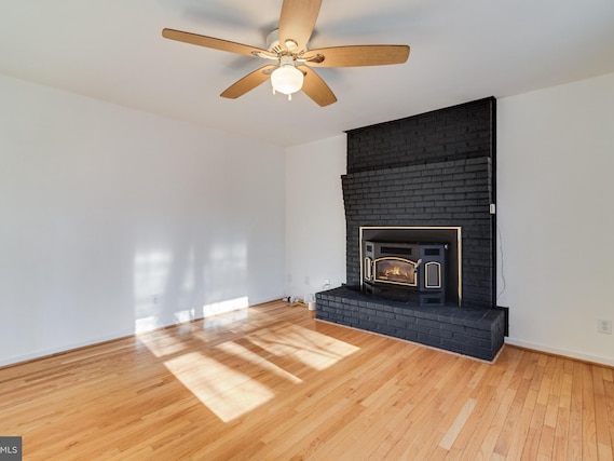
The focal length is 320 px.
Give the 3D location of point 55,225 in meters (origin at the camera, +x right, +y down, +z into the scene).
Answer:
(-2.41, -0.05, 2.93)

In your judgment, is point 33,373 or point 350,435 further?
point 33,373

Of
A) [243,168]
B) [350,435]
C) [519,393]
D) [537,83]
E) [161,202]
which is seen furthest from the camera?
[243,168]

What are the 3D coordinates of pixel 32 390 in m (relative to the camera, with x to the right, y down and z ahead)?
(-2.09, 1.22, 2.33)

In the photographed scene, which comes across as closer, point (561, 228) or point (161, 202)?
point (561, 228)

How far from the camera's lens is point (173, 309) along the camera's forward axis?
3.82 meters

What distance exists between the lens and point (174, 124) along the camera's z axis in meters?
3.81

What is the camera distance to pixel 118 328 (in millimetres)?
3350

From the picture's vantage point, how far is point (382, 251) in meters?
3.88

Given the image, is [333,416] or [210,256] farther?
[210,256]

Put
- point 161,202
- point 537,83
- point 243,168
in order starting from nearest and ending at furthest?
point 537,83 → point 161,202 → point 243,168

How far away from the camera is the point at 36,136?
9.26 feet

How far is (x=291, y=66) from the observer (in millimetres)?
1923

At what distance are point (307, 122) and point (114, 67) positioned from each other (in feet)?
7.05

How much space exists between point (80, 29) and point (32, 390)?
2620 mm

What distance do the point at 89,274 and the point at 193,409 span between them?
1913mm

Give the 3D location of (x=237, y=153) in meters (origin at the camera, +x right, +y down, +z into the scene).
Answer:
(-1.01, -1.11, 4.56)

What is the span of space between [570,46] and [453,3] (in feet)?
3.87

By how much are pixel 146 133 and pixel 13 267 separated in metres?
1.84

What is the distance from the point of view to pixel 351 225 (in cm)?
442

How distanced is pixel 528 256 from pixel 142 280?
409 centimetres

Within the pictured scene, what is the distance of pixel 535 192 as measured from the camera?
3.23 meters

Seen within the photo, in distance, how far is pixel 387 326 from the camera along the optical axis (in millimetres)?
3540
